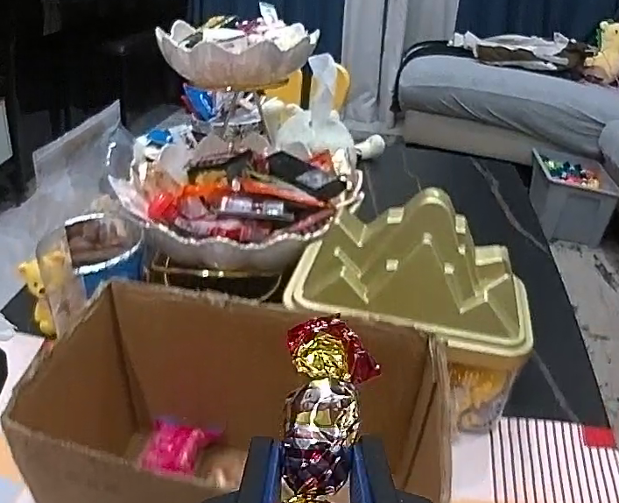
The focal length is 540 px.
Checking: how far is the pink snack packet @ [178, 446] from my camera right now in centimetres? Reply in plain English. The distance between the lens and the pink snack packet @ [178, 446] is 37.1 cm.
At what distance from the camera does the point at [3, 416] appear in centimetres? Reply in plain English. The photo places the point at [3, 416] at a depth of 24.4 cm.
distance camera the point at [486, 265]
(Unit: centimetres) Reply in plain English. The distance from the camera to the point at [486, 265] comes out to 42.3 cm.
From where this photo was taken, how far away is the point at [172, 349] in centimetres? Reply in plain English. From the lens, the point at [172, 349] is about 38.1 cm away.
